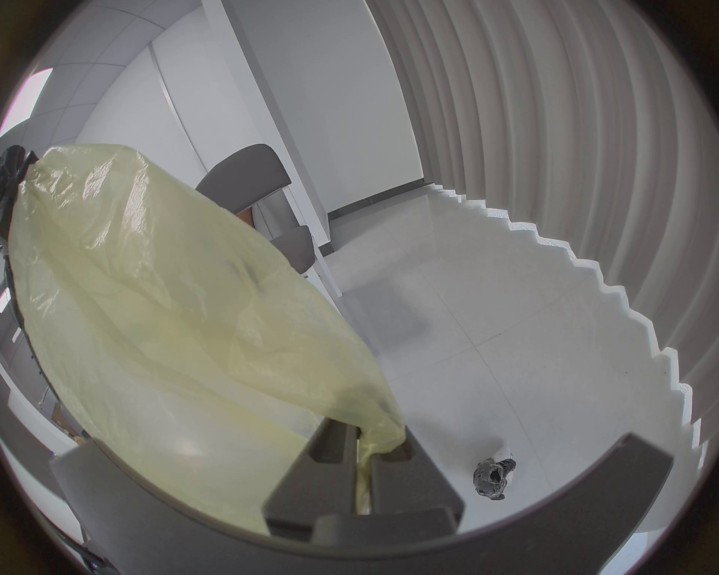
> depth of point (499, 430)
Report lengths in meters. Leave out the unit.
0.384
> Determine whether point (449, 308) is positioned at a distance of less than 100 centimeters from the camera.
yes
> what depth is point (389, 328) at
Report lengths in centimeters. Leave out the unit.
79.2
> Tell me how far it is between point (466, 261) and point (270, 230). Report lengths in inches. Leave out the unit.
48.1
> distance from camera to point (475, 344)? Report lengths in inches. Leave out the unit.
23.7
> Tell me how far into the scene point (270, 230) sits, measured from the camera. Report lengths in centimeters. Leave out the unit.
122.6
